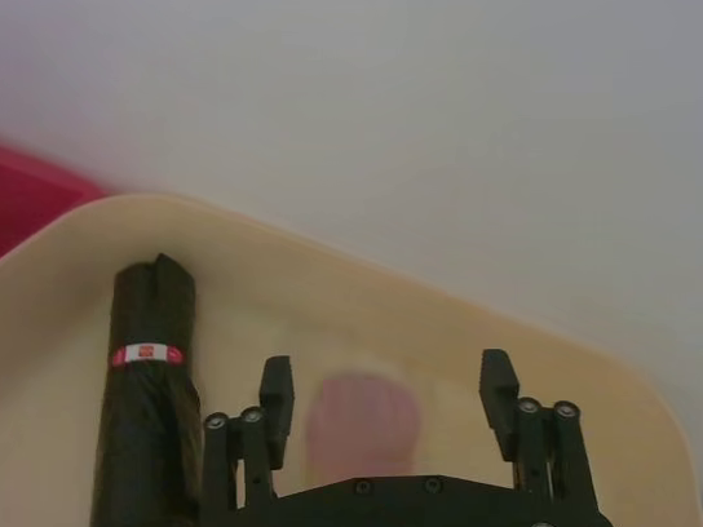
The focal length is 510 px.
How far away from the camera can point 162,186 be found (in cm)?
34.2

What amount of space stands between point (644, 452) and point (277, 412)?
0.755ft

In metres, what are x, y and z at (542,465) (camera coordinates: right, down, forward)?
(0.051, 0.055, 0.134)

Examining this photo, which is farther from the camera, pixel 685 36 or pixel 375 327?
pixel 375 327

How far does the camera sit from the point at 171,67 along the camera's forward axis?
288 millimetres

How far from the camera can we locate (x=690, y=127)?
200 mm

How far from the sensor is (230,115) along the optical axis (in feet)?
0.966

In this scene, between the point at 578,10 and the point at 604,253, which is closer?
the point at 578,10

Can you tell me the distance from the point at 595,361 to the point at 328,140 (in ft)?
0.619

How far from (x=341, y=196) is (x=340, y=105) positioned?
5.5cm

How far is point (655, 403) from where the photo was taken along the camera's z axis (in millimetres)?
270

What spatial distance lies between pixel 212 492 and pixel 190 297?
0.673 feet

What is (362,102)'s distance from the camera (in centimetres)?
25.6

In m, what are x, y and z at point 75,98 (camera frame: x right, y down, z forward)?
(-0.172, -0.103, 0.321)

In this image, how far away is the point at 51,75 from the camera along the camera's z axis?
0.316m

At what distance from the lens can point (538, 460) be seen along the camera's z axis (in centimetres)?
13.5

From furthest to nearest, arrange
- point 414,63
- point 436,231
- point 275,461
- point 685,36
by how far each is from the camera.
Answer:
point 436,231
point 414,63
point 685,36
point 275,461

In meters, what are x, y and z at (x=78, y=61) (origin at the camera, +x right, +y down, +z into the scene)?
(-0.161, -0.119, 0.304)

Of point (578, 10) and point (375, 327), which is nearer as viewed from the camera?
point (578, 10)

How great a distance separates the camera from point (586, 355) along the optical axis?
0.270 metres

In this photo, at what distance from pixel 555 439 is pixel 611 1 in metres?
0.158

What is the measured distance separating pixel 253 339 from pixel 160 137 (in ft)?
0.455

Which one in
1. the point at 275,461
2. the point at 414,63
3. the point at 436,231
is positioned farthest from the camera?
the point at 436,231
